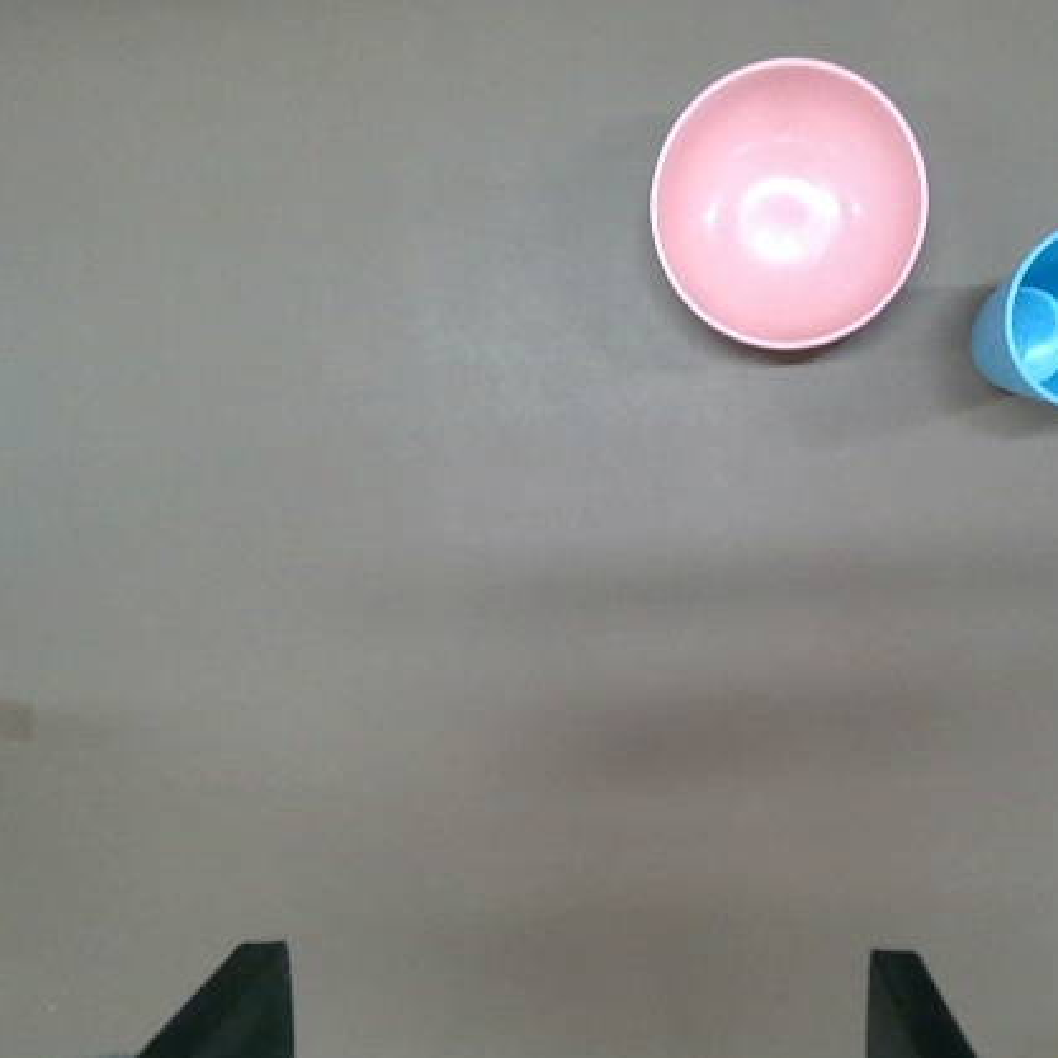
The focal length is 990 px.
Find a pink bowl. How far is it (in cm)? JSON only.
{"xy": [790, 183], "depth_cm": 51.0}
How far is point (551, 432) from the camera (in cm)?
55.3
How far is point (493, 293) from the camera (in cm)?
54.2
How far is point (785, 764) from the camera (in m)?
0.58
